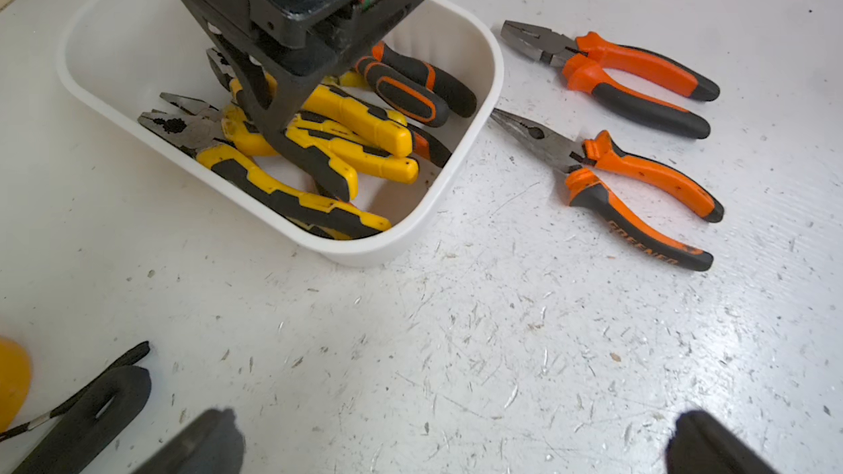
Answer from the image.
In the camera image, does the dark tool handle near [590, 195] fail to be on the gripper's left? Yes
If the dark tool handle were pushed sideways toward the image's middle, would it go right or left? Left
